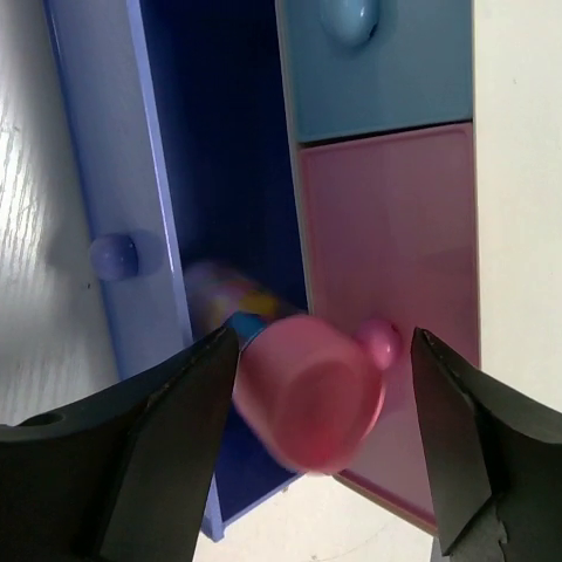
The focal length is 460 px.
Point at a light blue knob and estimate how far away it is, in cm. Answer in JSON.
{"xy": [350, 20], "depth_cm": 14.3}
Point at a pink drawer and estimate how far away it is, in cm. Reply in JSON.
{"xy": [386, 199], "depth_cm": 15.6}
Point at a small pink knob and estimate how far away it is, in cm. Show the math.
Location: (377, 336)
Edges: (365, 321), (395, 359)
Span in the image = √((395 - 365)² + (359 - 321)²) = 48 px
Actual span ≈ 1.8 cm
Distance from the camera = focal length · actual span / span in the image = 460 · 1.8 / 48 = 17.2 cm
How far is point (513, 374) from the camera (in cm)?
16.2
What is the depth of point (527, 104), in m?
0.151
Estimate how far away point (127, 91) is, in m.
0.147
